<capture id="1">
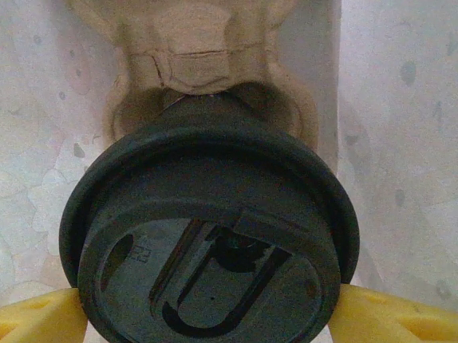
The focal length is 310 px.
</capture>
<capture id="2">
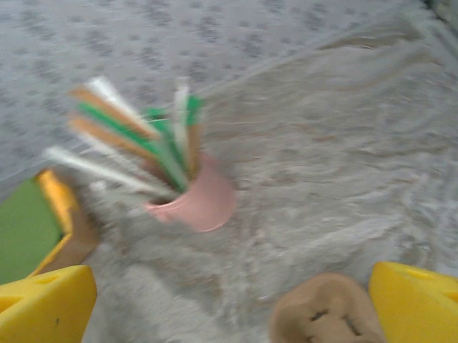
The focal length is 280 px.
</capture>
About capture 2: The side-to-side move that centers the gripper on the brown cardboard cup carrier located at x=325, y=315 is 102 mm to the right.
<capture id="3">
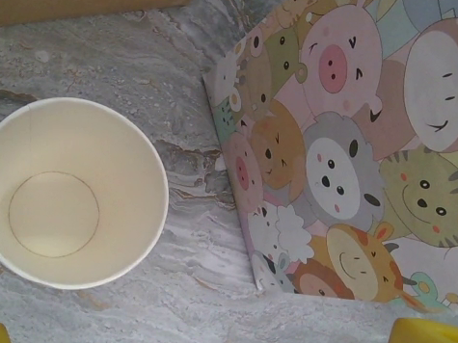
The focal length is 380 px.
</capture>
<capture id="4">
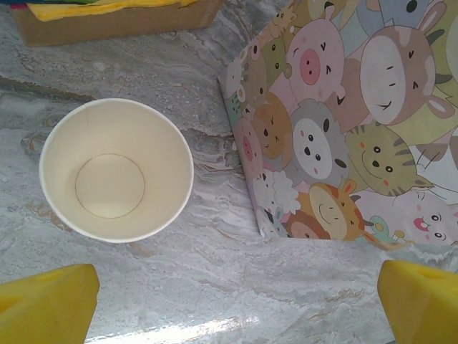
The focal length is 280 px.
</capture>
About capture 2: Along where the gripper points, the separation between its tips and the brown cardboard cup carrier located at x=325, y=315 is 133 mm.
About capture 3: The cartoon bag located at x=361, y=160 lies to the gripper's right.
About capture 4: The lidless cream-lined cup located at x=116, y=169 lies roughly 209 mm from the fingertips.
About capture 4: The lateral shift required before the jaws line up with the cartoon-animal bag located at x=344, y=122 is 76 mm to the right.
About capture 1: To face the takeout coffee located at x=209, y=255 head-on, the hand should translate 0 mm to the right and 25 mm up.
